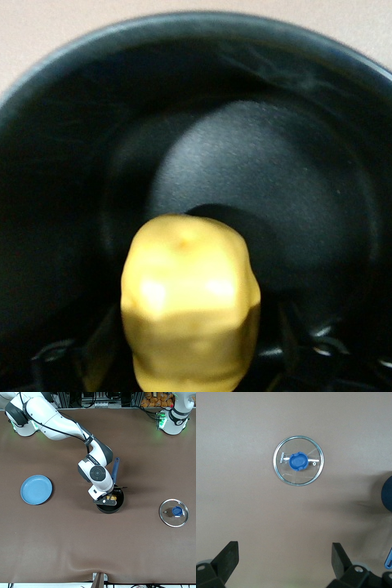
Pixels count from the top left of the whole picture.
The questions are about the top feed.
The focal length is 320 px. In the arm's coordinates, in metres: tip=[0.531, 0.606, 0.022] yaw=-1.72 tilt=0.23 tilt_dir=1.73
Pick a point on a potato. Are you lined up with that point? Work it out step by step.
Potato: pixel (189, 302)
Going straight down, the gripper lands at: (199, 312)
Gap right in the image ~ 0.006 m (measured in the arm's xy plane; from this camera angle, the point appears left of the landing spot)
Gap up in the image ~ 0.025 m
Image right, in the arm's axes = (cos(yaw), sin(yaw)) = (cos(-1.72), sin(-1.72)) = (-0.149, -0.989)
Image up, in the arm's axes = (-sin(yaw), cos(yaw)) = (0.989, -0.149)
Move = gap right * image right + gap up * image up = 0.006 * (-0.149, -0.989) + 0.025 * (0.989, -0.149) = (0.024, -0.010) m
Target = tip + move = (0.531, 0.606) + (0.024, -0.010) = (0.555, 0.596) m
Length of the move = sqrt(0.024**2 + (-0.010)**2) = 0.026 m
Lined up (within 0.02 m)? 0.026 >= 0.02, so no
